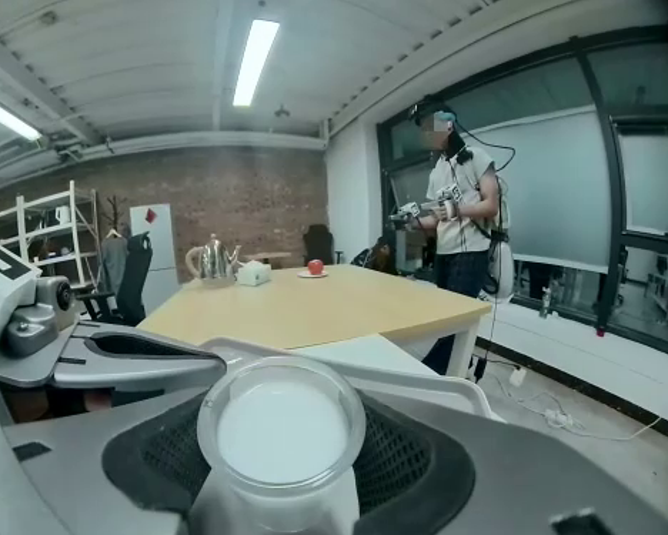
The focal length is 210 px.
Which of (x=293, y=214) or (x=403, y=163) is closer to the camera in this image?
(x=403, y=163)

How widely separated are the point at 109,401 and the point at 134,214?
2.98m

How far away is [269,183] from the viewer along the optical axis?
3280mm

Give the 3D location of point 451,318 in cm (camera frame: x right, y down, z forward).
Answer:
(30.0, 12.3, 52.3)

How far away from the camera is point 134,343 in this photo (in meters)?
0.11

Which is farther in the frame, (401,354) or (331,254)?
(331,254)

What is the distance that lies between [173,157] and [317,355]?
3632 mm

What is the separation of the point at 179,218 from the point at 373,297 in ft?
10.55

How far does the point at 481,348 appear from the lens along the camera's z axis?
5.815ft

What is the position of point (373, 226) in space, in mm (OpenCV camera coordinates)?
(541, -562, 2978)

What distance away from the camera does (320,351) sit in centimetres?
34.4

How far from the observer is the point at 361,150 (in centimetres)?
289.2

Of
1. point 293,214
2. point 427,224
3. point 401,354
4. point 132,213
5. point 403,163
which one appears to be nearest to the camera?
point 401,354

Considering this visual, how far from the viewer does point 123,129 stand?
188.6 centimetres

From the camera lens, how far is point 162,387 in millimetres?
81

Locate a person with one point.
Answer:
(456,234)

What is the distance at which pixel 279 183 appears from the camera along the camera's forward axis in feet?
11.02

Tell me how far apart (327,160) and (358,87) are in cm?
140.7
